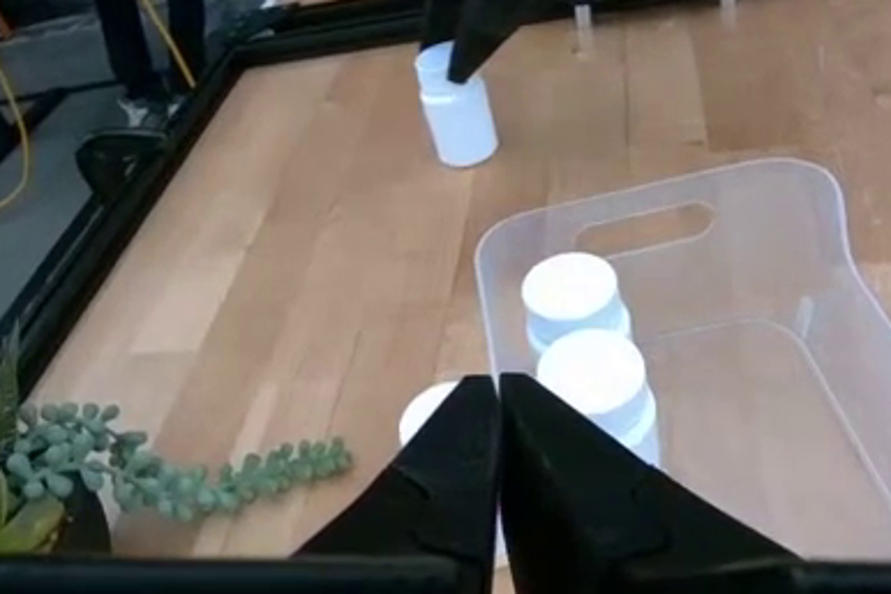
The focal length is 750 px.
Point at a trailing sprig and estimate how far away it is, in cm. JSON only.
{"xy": [61, 447], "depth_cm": 29.8}
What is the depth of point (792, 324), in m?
0.334
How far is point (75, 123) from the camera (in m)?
2.711
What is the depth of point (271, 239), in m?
0.482
